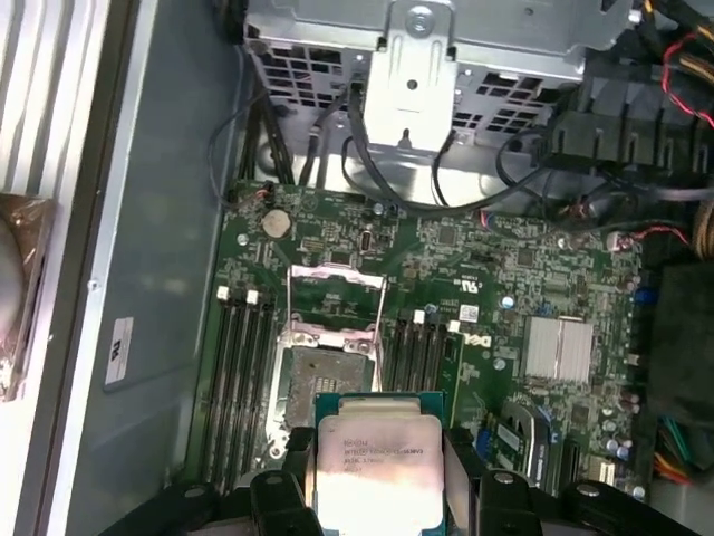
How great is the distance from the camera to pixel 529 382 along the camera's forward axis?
1.025ft

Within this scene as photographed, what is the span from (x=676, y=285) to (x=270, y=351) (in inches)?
10.63

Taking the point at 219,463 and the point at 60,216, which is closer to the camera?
the point at 219,463

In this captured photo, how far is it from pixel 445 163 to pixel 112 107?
23.3 centimetres

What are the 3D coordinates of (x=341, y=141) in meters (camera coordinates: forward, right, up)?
(0.339, -0.009, 0.101)

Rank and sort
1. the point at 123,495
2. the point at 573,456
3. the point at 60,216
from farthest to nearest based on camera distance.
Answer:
1. the point at 60,216
2. the point at 573,456
3. the point at 123,495

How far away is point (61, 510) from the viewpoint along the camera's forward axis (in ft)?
0.540

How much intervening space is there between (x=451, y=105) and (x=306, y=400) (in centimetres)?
21.2

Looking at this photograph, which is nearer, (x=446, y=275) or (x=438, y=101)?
(x=438, y=101)

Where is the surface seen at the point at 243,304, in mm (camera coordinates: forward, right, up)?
(310, -77, -22)

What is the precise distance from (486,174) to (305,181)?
0.138 meters

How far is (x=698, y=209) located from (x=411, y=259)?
0.181 metres

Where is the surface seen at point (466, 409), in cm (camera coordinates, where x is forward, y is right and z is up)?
(31.2, 7.9, -9.6)

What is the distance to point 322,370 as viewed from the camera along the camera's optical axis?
0.310 m

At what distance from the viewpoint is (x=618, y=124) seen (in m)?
0.248

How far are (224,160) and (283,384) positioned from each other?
0.537ft

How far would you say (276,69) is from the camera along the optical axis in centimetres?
28.3

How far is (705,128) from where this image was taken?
24.5cm

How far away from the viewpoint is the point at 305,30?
0.248 metres

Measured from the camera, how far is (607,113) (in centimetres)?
24.8

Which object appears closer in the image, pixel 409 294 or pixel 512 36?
pixel 512 36

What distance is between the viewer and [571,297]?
0.316m

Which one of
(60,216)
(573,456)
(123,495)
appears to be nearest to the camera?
(123,495)
